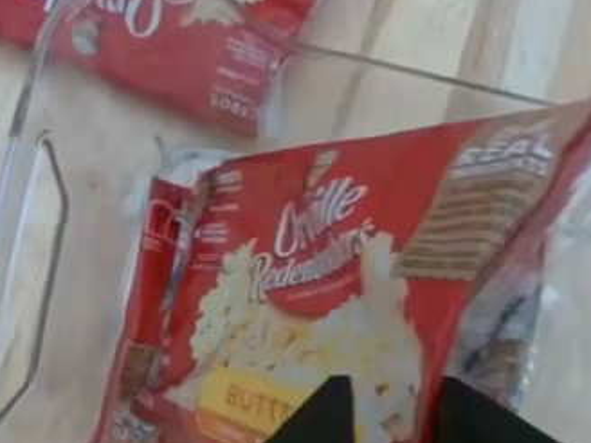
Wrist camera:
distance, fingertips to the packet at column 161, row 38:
7.2 inches
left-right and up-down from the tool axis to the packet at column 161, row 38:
left 3.1 inches and up 2.8 inches
